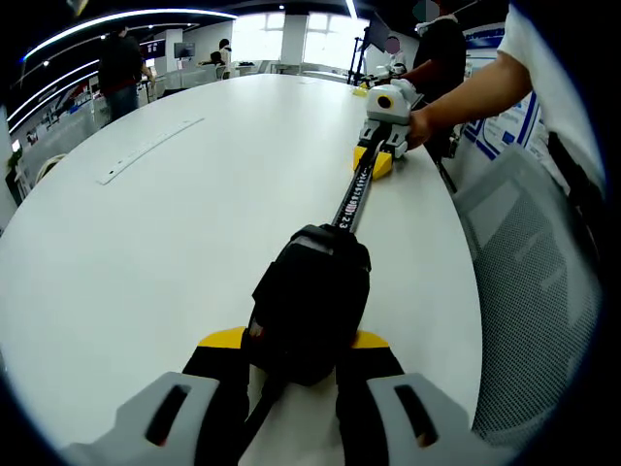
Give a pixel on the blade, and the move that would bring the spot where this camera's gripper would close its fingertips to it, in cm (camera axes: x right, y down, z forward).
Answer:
(355,194), offset (6.1, -11.0, 12.4)

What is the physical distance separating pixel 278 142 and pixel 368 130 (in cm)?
15.9

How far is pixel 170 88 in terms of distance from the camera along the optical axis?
3.424 ft

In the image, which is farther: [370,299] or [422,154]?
[422,154]

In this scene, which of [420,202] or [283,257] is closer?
[283,257]

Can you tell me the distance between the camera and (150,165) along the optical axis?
258 mm

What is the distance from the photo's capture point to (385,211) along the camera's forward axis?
0.24m

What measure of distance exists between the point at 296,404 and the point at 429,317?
137 mm

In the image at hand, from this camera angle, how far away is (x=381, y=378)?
0.200 ft

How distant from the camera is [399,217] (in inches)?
9.41

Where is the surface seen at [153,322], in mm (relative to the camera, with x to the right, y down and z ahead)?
(-118, 68, 120)

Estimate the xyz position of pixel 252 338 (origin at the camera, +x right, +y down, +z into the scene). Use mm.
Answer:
(-22, 44, 80)

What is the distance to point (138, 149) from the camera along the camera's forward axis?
0.29 m

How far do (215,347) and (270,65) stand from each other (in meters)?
5.97

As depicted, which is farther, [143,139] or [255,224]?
[143,139]

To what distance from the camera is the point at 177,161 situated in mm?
267

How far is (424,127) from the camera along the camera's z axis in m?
0.30

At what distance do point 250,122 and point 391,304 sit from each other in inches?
17.12
